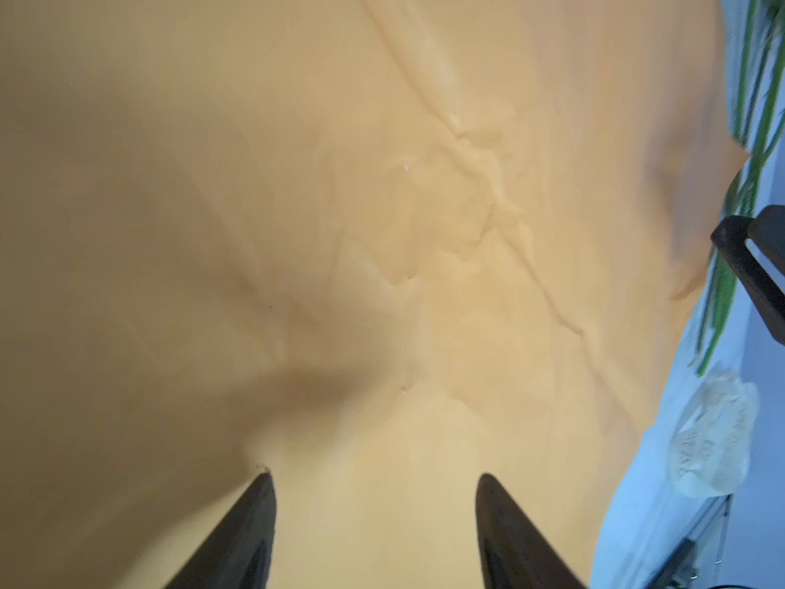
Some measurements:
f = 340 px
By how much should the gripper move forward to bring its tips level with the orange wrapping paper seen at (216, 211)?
approx. 2.6 centimetres
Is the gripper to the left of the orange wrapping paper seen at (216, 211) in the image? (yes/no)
no
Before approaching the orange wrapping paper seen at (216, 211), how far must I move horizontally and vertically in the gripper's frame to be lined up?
left by 4.0 centimetres, up by 6.8 centimetres
